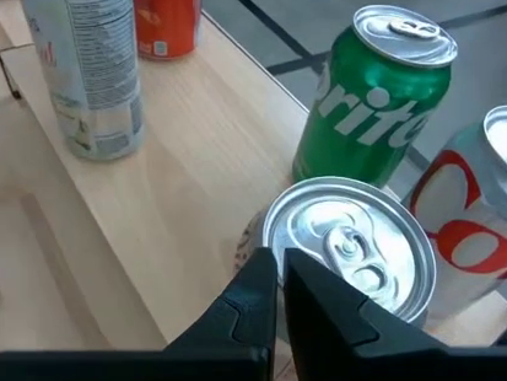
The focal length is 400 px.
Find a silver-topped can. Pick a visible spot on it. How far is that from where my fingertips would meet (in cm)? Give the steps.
Where the fingertips would meet: at (289, 269), depth ~ 10.9 cm
Silver-topped can: at (351, 248), depth ~ 12.2 cm
Forward = object depth - fingertip depth = 12.2 - 10.9 = 1.3 cm
Right of the fingertips ~ 2.0 cm
Down from the fingertips ~ -0.4 cm
Total distance = sqrt(forward**2 + right**2 + down**2) = sqrt(1.3**2 + 2.0**2 + (-0.4)**2) = 2.4 cm
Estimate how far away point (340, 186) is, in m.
0.14
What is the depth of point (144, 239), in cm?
25.1
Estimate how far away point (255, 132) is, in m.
0.32
